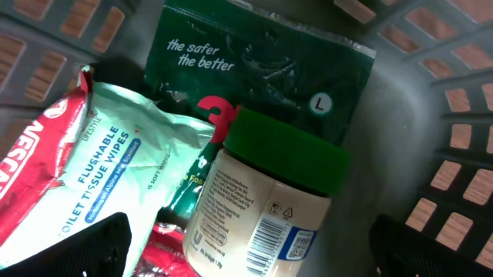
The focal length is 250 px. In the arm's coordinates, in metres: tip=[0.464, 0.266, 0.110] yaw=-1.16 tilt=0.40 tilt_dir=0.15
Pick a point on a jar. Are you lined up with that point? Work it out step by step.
Jar: pixel (265, 201)
Going straight down, the gripper lands at: (242, 214)
Gap right in the picture ≈ 0.009 m
Gap up in the picture ≈ 0.006 m
Picture right, in the arm's axes = (cos(yaw), sin(yaw)) = (cos(-1.16), sin(-1.16)) = (0.399, -0.917)
Picture up, in the arm's axes = (-sin(yaw), cos(yaw)) = (0.917, 0.399)
Move = gap right × picture right + gap up × picture up = 0.009 × (0.399, -0.917) + 0.006 × (0.917, 0.399) = (0.009, -0.006) m
Goal = tip + move = (0.464, 0.266) + (0.009, -0.006) = (0.473, 0.260) m
Distance to move = √(0.009² + (-0.006)²) = 0.011 m
Lined up (within 0.02 m)? 0.011 < 0.02, so yes
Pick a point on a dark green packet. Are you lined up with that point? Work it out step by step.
Dark green packet: pixel (262, 69)
Going straight down, the gripper lands at: (242, 214)
Gap right in the picture ≈ 0.017 m
Gap up in the picture ≈ 0.073 m
Picture right, in the arm's axes = (cos(yaw), sin(yaw)) = (cos(-1.16), sin(-1.16)) = (0.399, -0.917)
Picture up, in the arm's axes = (-sin(yaw), cos(yaw)) = (0.917, 0.399)
Move = gap right × picture right + gap up × picture up = 0.017 × (0.399, -0.917) + 0.073 × (0.917, 0.399) = (0.074, 0.014) m
Goal = tip + move = (0.464, 0.266) + (0.074, 0.014) = (0.538, 0.280) m
Distance to move = √(0.074² + 0.014²) = 0.075 m
Lined up (within 0.02 m)? 0.075 ≥ 0.02, so no
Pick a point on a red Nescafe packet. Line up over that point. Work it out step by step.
Red Nescafe packet: pixel (23, 208)
Going straight down, the gripper lands at: (242, 214)
Gap right in the picture ≈ -0.102 m
Gap up in the picture ≈ -0.002 m
Picture right, in the arm's axes = (cos(yaw), sin(yaw)) = (cos(-1.16), sin(-1.16)) = (0.399, -0.917)
Picture up, in the arm's axes = (-sin(yaw), cos(yaw)) = (0.917, 0.399)
Move = gap right × picture right + gap up × picture up = -0.102 × (0.399, -0.917) + (-0.002) × (0.917, 0.399) = (-0.043, 0.093) m
Goal = tip + move = (0.464, 0.266) + (-0.043, 0.093) = (0.421, 0.359) m
Distance to move = √((-0.043)² + 0.093²) = 0.102 m
Already lined up (within 0.02 m)? 0.102 ≥ 0.02, so no
